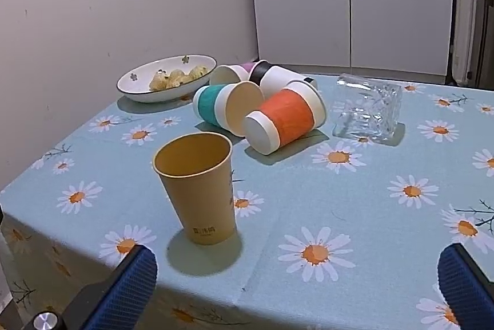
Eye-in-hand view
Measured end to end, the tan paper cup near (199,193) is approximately 0.103 meters.
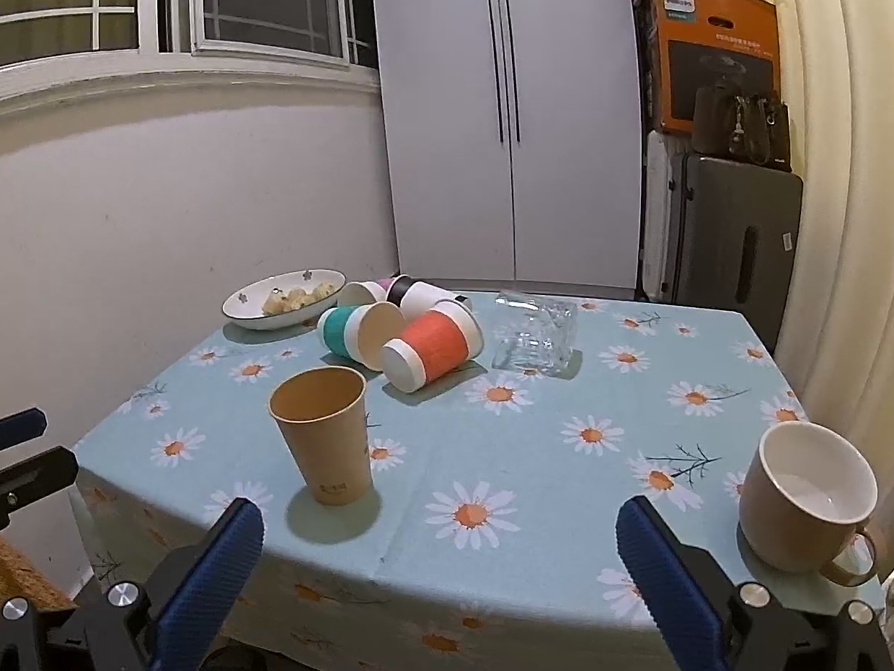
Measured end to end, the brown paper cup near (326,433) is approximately 0.103 meters.
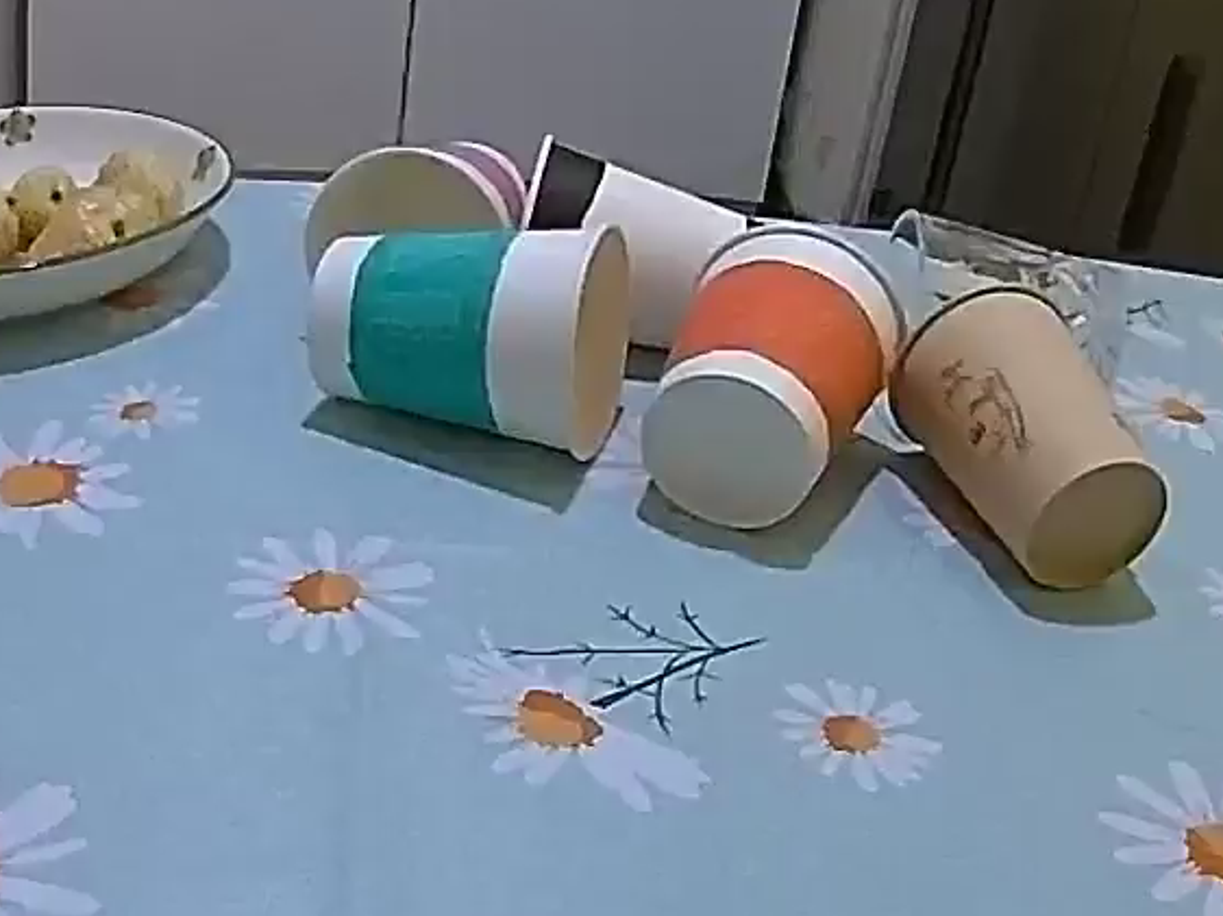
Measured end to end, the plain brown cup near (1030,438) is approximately 0.105 meters.
